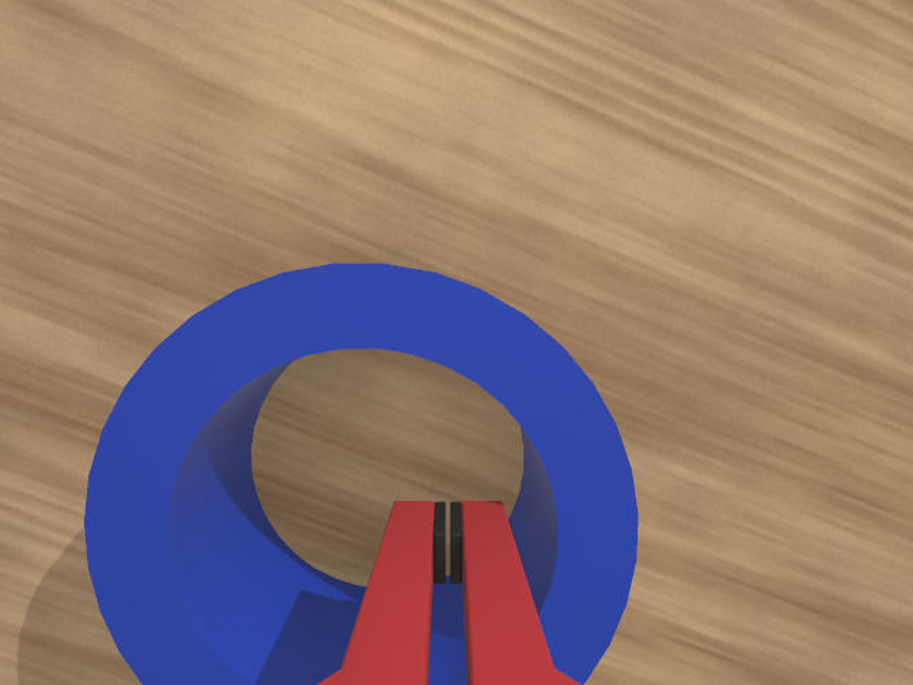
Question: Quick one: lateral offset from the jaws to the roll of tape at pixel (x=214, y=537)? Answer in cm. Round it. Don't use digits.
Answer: left: five centimetres

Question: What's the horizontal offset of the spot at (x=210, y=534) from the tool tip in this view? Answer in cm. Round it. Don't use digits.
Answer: left: five centimetres

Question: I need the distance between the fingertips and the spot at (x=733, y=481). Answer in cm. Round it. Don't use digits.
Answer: nine centimetres

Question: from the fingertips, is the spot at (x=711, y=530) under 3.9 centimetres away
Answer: nope

